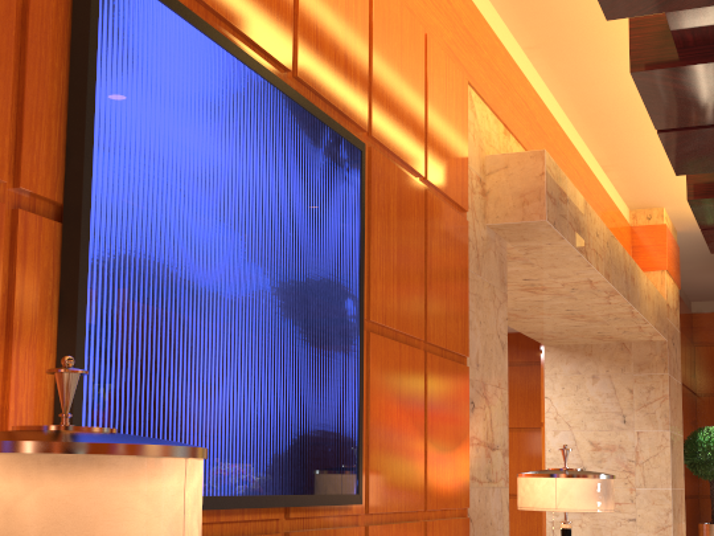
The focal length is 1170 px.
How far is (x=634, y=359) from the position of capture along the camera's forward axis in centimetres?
1265

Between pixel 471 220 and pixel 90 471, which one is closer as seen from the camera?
pixel 90 471

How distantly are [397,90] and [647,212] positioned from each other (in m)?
8.00

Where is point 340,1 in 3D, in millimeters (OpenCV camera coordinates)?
(-70, -1074, 4795)

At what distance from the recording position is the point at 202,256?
11.3ft

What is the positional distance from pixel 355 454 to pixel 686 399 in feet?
45.9

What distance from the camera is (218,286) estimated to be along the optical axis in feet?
11.6

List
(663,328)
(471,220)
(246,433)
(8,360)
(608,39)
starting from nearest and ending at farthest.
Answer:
(8,360) → (246,433) → (471,220) → (608,39) → (663,328)

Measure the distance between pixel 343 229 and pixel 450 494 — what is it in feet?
6.34

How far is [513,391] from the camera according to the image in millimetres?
14383

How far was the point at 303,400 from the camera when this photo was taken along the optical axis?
4083 mm

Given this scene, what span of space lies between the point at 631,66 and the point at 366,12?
165 centimetres

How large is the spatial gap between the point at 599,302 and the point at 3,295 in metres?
7.84

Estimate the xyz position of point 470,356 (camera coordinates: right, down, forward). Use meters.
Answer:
(0.62, 0.49, 6.54)

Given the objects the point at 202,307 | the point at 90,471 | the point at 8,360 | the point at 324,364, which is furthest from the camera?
the point at 324,364

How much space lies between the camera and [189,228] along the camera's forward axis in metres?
3.38

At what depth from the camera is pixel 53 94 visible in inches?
113

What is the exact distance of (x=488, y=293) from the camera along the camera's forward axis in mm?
7003

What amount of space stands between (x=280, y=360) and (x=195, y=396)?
0.62m

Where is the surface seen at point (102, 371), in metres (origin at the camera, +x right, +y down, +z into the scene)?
(-0.64, 0.26, 2.90)

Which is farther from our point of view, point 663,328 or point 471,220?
point 663,328

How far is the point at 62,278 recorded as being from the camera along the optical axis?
2837 millimetres

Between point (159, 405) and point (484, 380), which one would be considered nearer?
point (159, 405)
